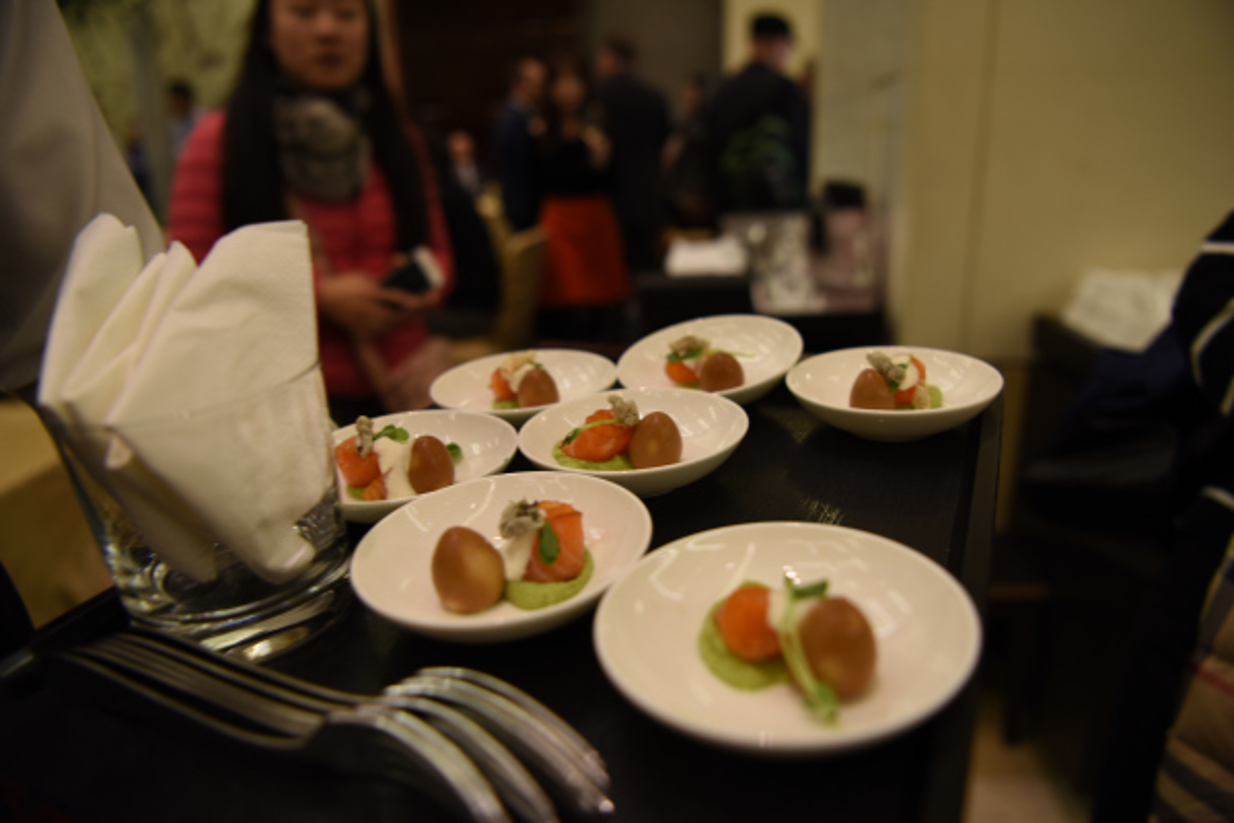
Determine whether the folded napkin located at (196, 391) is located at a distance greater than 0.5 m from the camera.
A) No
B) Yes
A)

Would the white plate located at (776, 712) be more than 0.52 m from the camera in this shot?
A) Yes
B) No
B)

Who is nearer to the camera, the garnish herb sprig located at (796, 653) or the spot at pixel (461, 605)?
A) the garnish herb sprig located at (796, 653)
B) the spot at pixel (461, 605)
A)

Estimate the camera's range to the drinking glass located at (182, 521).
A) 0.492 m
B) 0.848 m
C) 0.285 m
C)

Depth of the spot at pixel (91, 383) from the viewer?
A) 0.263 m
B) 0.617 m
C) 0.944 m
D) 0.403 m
A)

